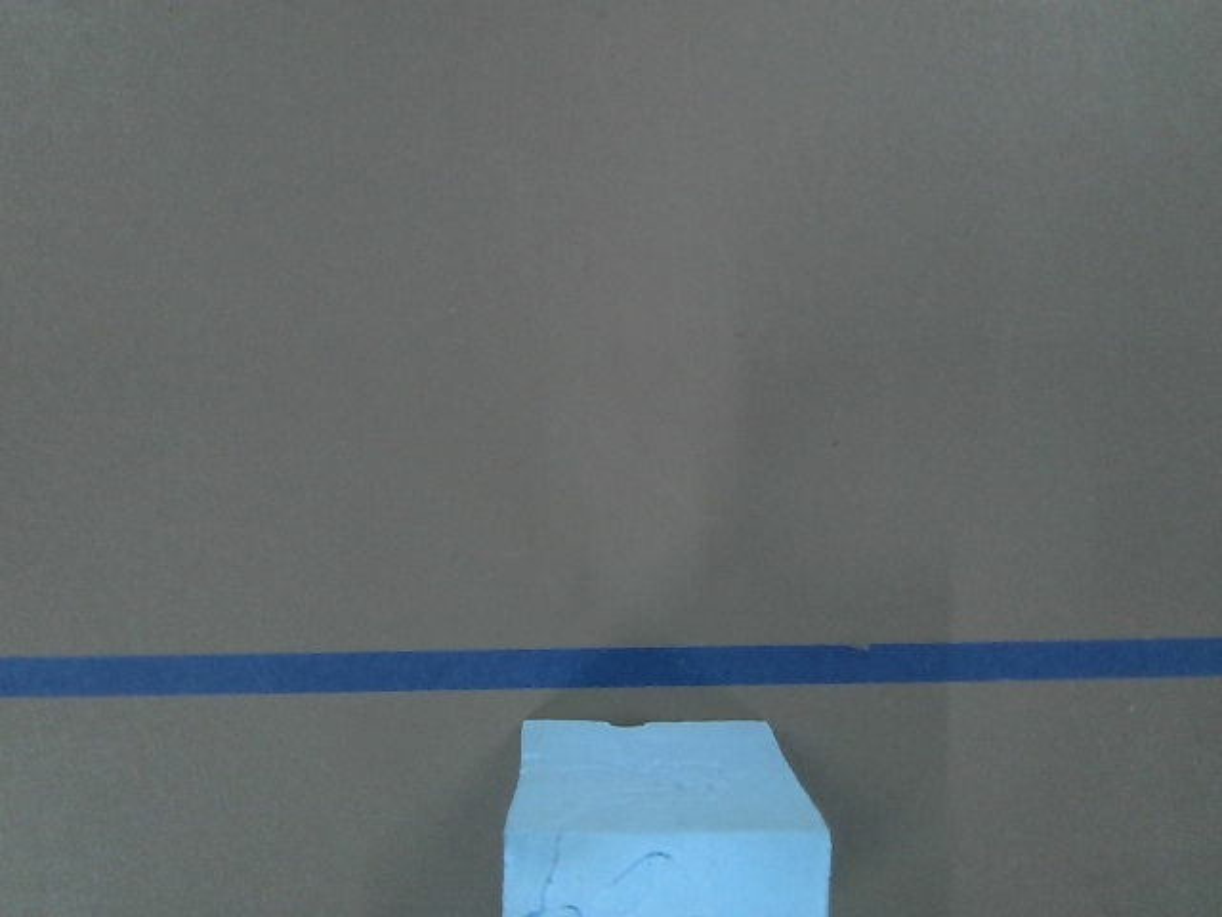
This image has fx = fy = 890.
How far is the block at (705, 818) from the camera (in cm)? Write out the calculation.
Actual size ≈ 5.9 cm
Edges: (508, 818), (821, 818)
Apparent size = 821 - 508 = 313 px
Distance = focal length · actual size / apparent size = 890 · 5.9 / 313 = 16.8 cm
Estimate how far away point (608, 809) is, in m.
0.170
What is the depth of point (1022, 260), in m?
0.215
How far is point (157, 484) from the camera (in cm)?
21.3
